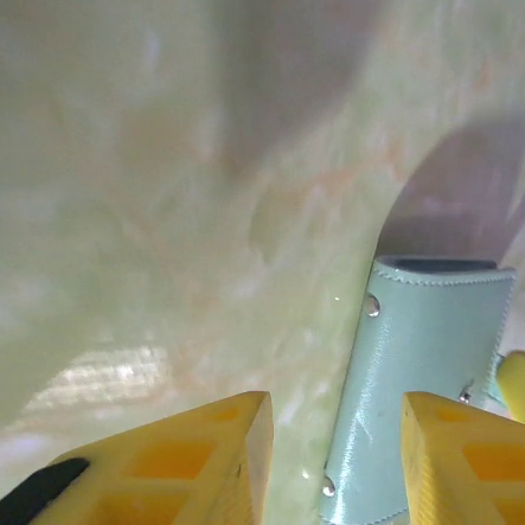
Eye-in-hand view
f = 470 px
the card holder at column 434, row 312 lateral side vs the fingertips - right
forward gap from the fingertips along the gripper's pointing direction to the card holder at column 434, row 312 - 6.2 cm
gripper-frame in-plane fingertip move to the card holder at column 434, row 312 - 3.4 cm to the right and 2.9 cm down
